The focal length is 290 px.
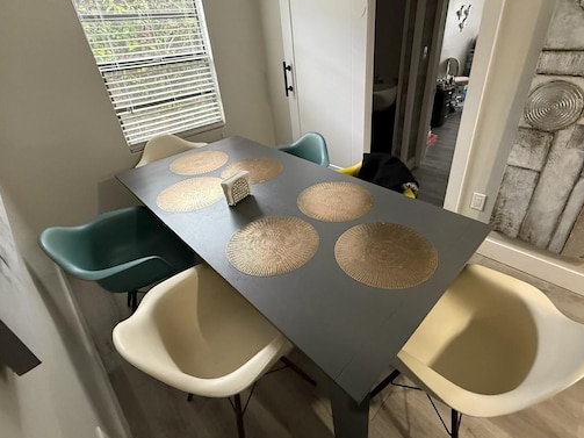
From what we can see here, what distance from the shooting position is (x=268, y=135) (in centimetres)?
328

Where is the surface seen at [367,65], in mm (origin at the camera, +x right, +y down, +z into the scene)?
(587, -1175, 2113)

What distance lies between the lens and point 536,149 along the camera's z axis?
57.4 inches

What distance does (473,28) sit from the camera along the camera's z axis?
196 inches

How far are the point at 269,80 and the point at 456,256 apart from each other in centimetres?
270

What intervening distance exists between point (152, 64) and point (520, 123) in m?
2.62

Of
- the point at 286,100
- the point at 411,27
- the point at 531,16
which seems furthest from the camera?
the point at 286,100

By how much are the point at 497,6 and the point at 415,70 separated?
1.25 metres

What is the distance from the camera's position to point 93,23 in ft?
6.70

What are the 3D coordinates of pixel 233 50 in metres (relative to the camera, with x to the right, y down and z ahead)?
(-0.52, -1.57, 2.66)

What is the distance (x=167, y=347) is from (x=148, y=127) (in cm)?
207

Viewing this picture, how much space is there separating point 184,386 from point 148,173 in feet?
4.43

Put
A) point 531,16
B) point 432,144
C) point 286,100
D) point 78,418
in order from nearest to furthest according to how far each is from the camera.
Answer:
point 78,418 < point 531,16 < point 286,100 < point 432,144

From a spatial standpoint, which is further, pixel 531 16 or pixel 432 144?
pixel 432 144

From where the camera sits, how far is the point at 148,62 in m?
2.33

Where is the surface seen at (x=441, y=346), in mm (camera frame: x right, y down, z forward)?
(530, 443, 999)

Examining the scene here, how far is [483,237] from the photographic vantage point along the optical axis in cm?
102

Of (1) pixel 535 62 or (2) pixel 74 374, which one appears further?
(1) pixel 535 62

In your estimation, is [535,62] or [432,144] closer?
[535,62]

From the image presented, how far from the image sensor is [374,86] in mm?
2841

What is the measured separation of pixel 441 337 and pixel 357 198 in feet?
2.10

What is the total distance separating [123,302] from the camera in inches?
80.9

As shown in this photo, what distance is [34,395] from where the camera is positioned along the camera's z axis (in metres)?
0.66
